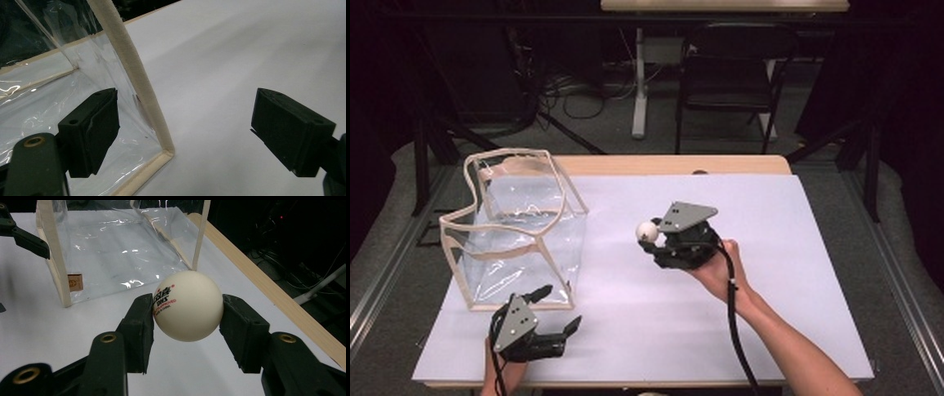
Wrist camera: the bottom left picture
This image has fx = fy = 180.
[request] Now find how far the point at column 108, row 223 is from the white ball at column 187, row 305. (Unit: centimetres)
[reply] 41.7 centimetres.
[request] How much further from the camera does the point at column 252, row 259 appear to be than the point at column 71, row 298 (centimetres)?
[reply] 136.8 centimetres.
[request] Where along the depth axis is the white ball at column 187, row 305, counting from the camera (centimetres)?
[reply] 7.1 centimetres.
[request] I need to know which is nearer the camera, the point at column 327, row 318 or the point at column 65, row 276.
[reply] The point at column 65, row 276.
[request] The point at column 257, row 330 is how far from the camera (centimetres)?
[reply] 6.7 centimetres.
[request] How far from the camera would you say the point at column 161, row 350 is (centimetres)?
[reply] 25.2 centimetres.
